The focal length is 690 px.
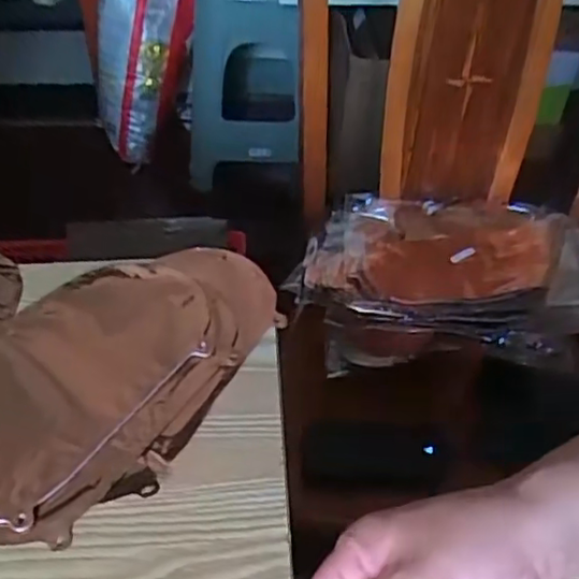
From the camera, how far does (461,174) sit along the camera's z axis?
1.06 meters

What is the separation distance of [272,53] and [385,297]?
1.59m

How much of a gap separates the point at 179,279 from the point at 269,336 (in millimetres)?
84

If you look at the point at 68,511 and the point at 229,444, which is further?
the point at 229,444

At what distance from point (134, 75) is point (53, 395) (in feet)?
5.97

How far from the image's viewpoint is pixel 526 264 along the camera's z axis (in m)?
0.85

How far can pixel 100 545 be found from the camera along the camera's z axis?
13.50 inches

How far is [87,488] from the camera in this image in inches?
14.40

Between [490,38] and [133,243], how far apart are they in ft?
1.73

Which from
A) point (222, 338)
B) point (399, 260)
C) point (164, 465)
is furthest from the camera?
point (399, 260)

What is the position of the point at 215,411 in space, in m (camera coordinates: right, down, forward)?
(-0.045, 0.075, 0.409)

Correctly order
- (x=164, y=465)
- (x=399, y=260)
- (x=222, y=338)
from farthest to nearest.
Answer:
(x=399, y=260)
(x=222, y=338)
(x=164, y=465)

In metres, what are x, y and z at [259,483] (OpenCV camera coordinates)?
(-0.017, 0.108, 0.370)

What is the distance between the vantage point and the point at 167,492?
36.5 centimetres

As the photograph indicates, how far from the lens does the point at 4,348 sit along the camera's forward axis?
451mm

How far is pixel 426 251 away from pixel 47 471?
624 millimetres

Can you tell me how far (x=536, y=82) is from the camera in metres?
0.96

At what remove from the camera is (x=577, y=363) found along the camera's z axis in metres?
0.78

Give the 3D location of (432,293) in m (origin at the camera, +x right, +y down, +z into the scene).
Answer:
(0.169, 0.008, 0.830)

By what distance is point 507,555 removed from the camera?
0.29 m

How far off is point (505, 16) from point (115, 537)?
798 millimetres

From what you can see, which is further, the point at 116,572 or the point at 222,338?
the point at 222,338

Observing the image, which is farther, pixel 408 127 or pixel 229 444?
pixel 408 127
